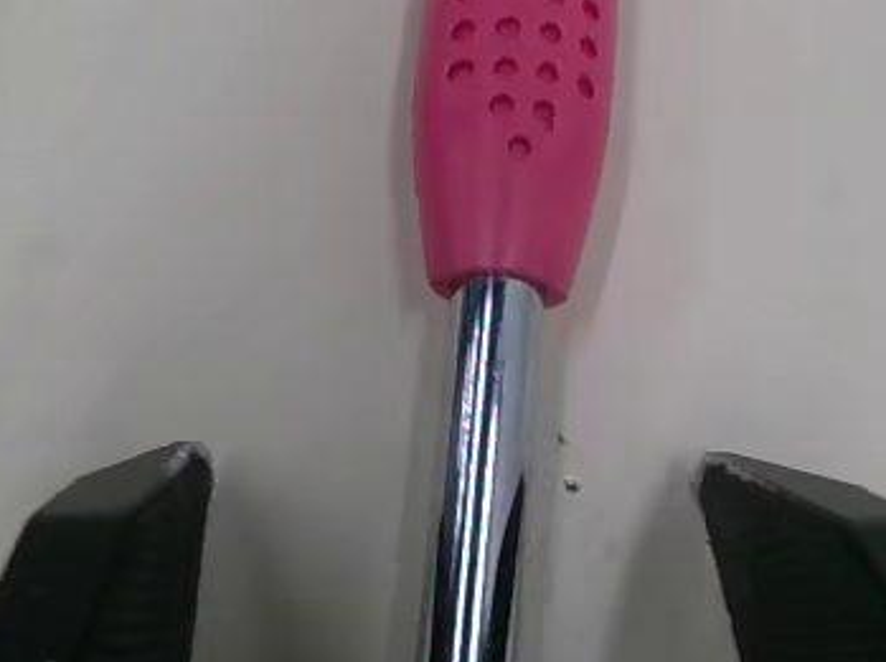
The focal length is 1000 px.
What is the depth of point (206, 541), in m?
0.104
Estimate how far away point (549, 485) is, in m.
0.106
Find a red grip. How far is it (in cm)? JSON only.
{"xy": [514, 97], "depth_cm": 10.3}
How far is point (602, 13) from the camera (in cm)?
11.0
